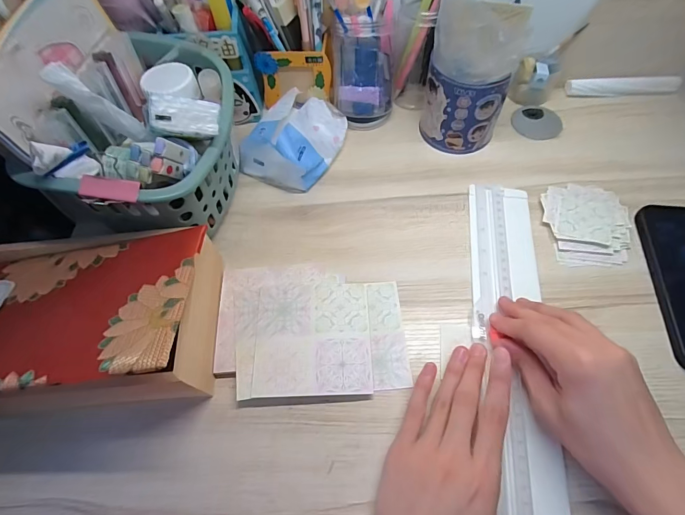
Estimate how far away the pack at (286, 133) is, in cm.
42.7
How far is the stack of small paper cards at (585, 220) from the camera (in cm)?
37.3
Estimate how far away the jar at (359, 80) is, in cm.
43.7
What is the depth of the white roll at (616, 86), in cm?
47.0
